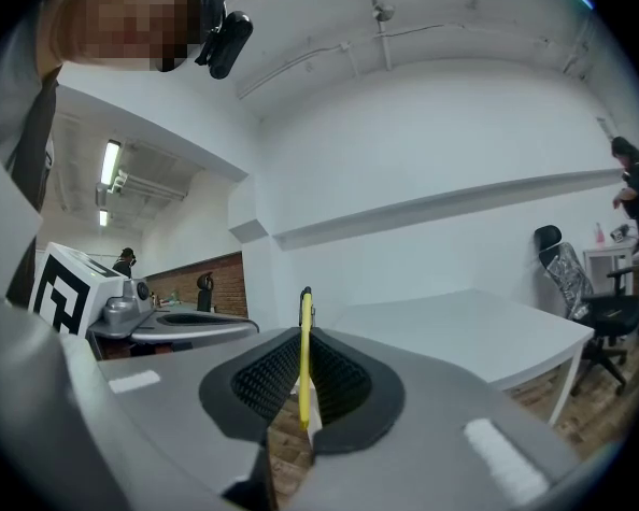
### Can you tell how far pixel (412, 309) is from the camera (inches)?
approximately 35.5 inches

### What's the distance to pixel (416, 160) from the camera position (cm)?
approximately 98.1 centimetres

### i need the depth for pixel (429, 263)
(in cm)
approximately 106.5 centimetres

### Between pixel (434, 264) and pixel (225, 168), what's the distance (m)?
approximately 1.953 metres

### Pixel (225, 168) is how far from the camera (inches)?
approximately 50.7 inches

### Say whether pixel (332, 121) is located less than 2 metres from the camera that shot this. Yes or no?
yes

